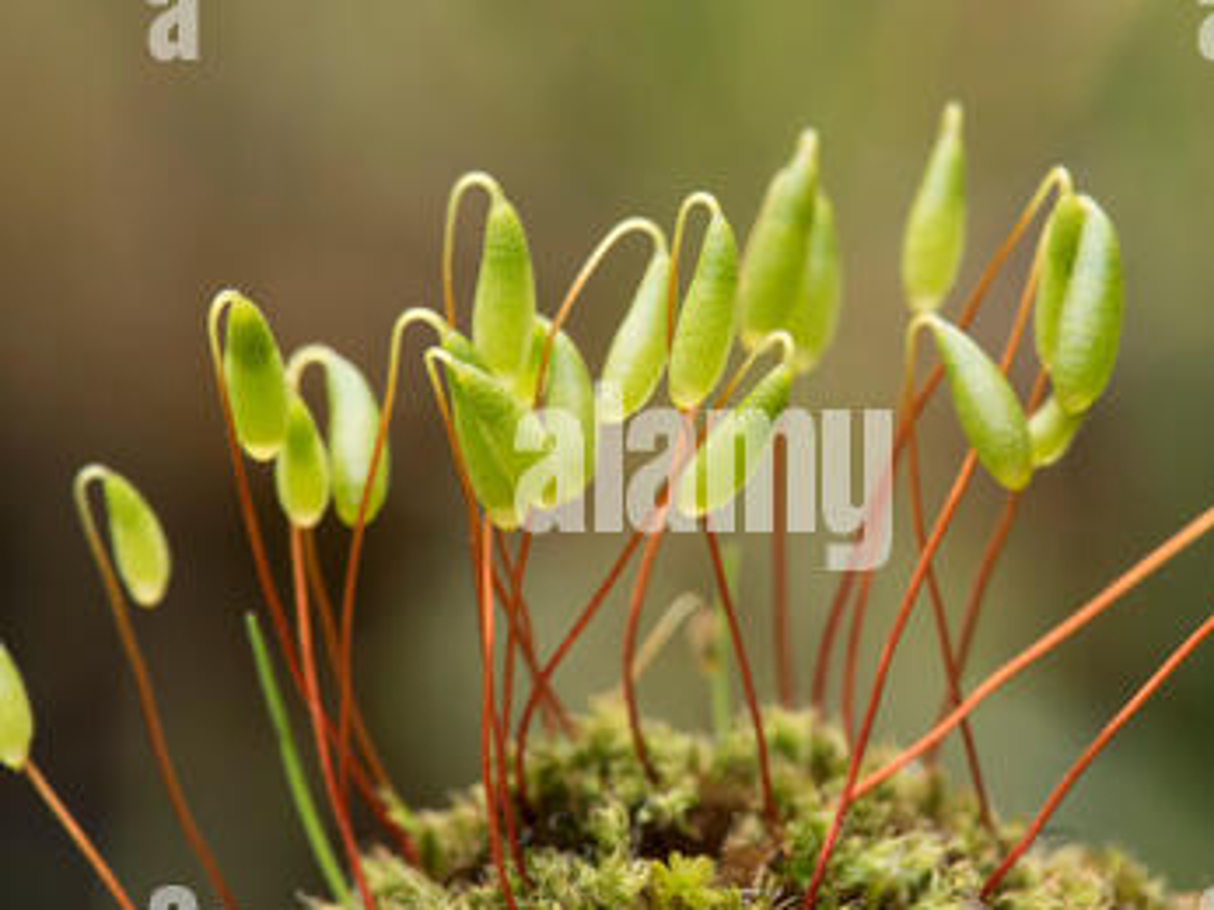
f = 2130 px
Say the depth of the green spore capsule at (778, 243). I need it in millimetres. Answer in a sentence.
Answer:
In this image, the depth of the green spore capsule at (778, 243) is roughly 36 mm.
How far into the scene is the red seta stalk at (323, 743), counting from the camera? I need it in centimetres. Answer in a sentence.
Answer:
Measured from the camera, the red seta stalk at (323, 743) is 3.6 cm away.
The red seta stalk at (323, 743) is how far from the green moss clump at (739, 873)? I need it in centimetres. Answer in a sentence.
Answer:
The green moss clump at (739, 873) and the red seta stalk at (323, 743) are 0.7 cm apart.
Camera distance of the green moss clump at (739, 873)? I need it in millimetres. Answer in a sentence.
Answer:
From the lens, the green moss clump at (739, 873) is about 37 mm away.
